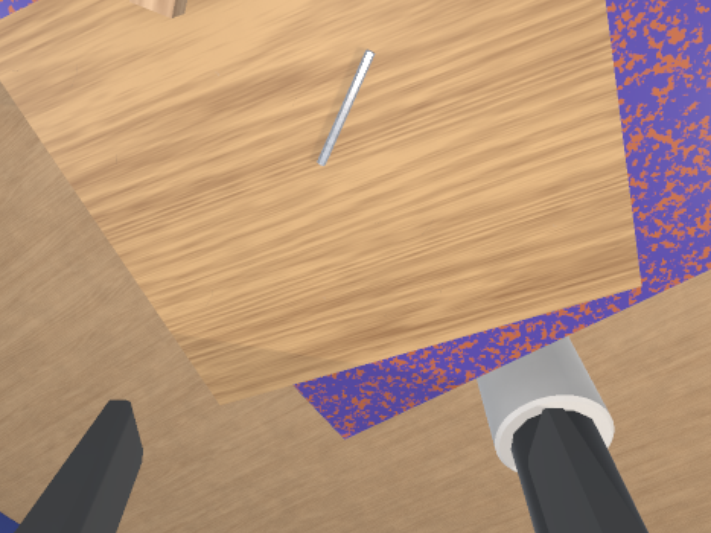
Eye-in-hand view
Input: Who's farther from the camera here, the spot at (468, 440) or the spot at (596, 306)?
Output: spot at (468, 440)
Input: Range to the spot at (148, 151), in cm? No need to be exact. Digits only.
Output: 33
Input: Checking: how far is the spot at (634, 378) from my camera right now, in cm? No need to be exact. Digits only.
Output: 155
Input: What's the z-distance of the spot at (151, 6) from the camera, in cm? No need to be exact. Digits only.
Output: 27
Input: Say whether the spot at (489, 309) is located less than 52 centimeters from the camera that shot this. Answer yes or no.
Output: Yes
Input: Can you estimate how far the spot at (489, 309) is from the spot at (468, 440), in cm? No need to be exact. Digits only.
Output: 142
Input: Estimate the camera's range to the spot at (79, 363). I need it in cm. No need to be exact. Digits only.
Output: 154
